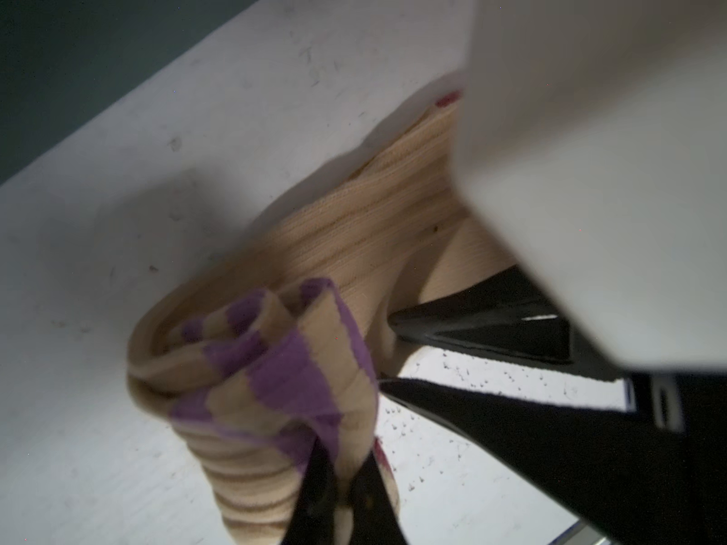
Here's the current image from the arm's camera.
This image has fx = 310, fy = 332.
### How distant is the tan ribbed sock located at (330, 236) from the point at (163, 460)? Roughly is fine.
Around 112 millimeters.

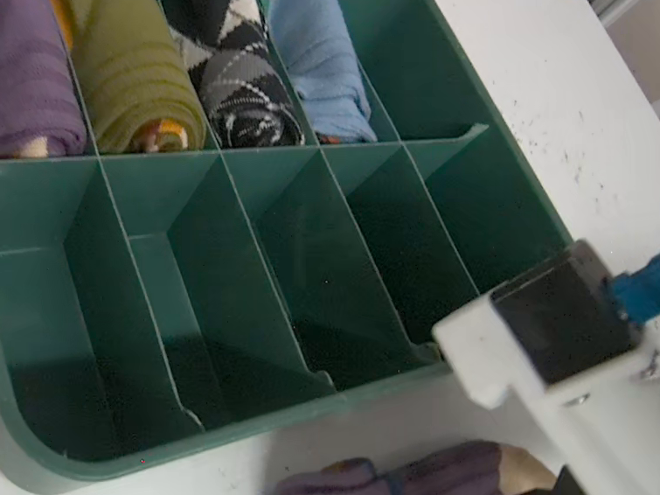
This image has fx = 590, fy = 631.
### How distant is the green divided tray located at (38, 465) from the point at (364, 163)? Roughly is fine.
Around 248 millimeters.

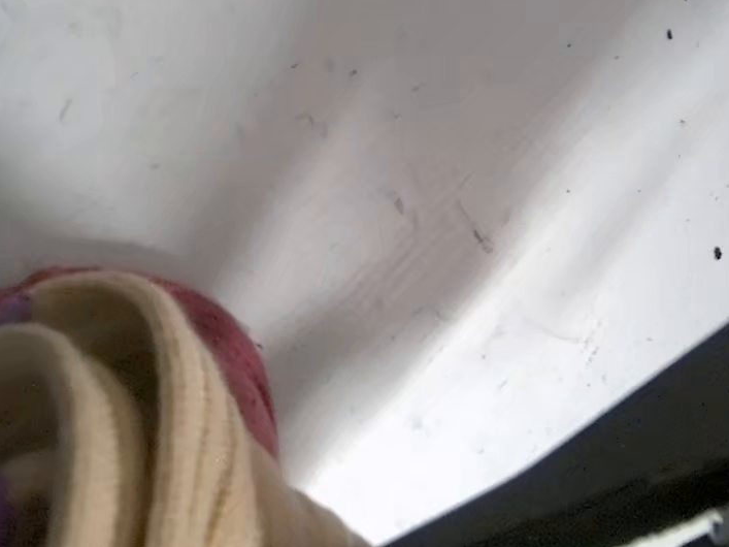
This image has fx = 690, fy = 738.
### How distant is the white tabletop located at (418, 67) from the point at (140, 77)? Roughly is fine.
Around 69 millimeters.

